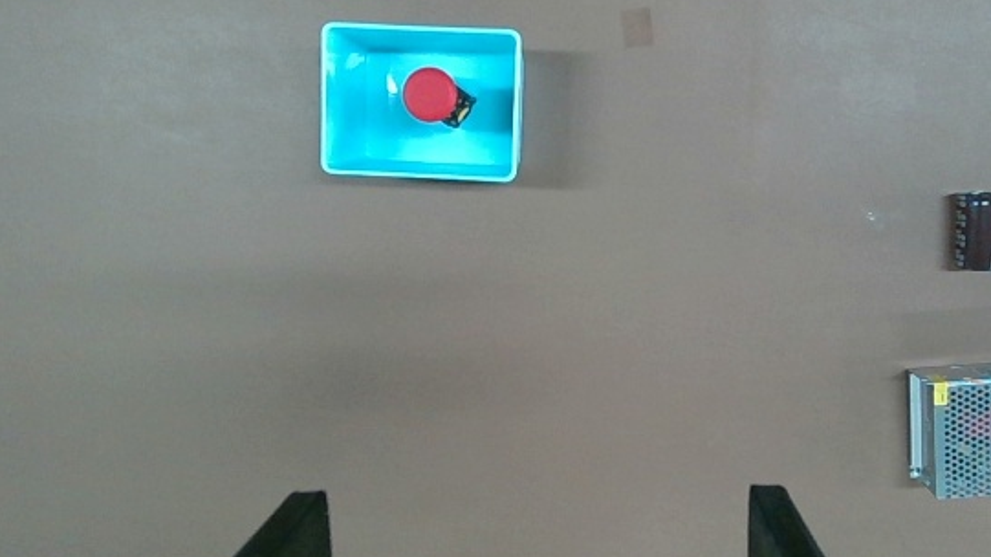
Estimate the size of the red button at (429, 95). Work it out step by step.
True size: about 3.8 cm
Edges: (403, 95), (457, 95)
Apparent size = 457 - 403 = 54 px
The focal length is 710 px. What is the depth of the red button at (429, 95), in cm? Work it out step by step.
Depth = focal length * true size / apparent size = 710 * 3.8 / 54 = 50.0 cm
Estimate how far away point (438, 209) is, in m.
0.59
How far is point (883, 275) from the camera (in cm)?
58.9
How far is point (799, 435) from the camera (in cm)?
60.7
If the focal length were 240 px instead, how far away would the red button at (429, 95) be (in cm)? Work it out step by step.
Depth = focal length * true size / apparent size = 240 * 3.8 / 54 = 16.9 cm
